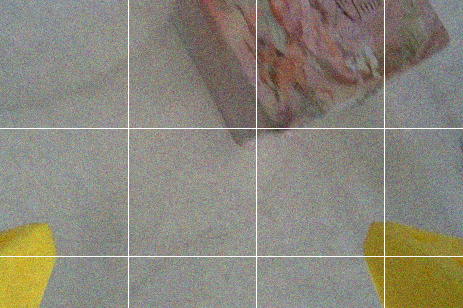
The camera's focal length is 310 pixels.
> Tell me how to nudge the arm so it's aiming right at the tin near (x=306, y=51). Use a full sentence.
Pointing the fingers straight at the tin near (x=306, y=51) calls for a shift of 8.7 centimeters right and 1.0 centimeters up.
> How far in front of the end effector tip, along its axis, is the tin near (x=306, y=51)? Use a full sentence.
To be level with the tin near (x=306, y=51), the gripper must still advance 20.1 centimeters.
